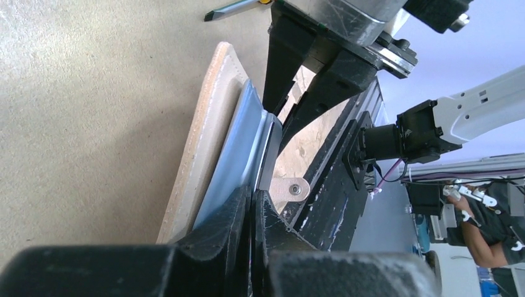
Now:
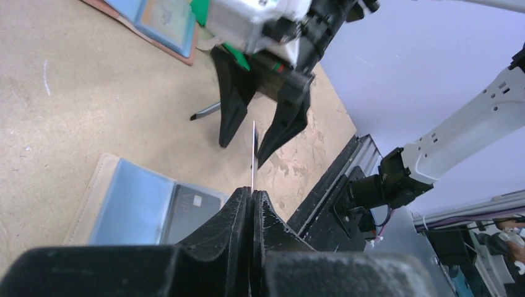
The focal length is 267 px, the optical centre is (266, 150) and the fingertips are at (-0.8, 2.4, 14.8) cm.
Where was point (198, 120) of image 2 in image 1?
[215, 22]
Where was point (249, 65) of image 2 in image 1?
out of view
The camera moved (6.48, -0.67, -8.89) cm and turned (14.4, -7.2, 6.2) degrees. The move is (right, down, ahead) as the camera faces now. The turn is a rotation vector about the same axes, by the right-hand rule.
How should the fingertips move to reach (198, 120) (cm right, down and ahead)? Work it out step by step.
Same point in image 1: (215, 22)
Lens distortion: small
Without the rotation = (215, 22) rotated by (-14.4, 7.2, -6.2) degrees = (243, 102)
Shift in x = 243 - 198 = 45 px
Pixels from centre = 243 - 266 = -23 px
Depth = (focal length * move right - pixels from centre * move ahead) / shift = (267 * 6.48 - (-23) * (-8.89)) / 45 = (1730.16 - 204.47) / 45 = 1525.69 / 45 = 33.9 cm
Right of the camera = (x - centre x) * depth / focal length = (198 - 266) * 33.9 / 267 = -8.6 cm
Down from the camera = (y - centre y) * depth / focal length = (120 - 150) * 33.9 / 267 = -3.8 cm
From the fingertips = (right, down, depth) - fingertips = (-8.6, -3.8, 33.9) - (-0.8, 2.4, 14.8) = (-7.8, -6.2, 19.1) cm
Between the fingers? no
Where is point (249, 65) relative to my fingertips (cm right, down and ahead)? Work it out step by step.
Same point in image 1: out of view, so can't triangulate
Estimated depth: about 24.6 cm
Right of the camera = (x - centre x) * depth / focal length = (249 - 266) * 24.6 / 267 = -1.6 cm
Down from the camera = (y - centre y) * depth / focal length = (65 - 150) * 24.6 / 267 = -7.8 cm
From the fingertips = (right, down, depth) - fingertips = (-1.6, -7.8, 24.6) - (-0.8, 2.4, 14.8) = (-0.8, -10.2, 9.8) cm
Between the fingers? no
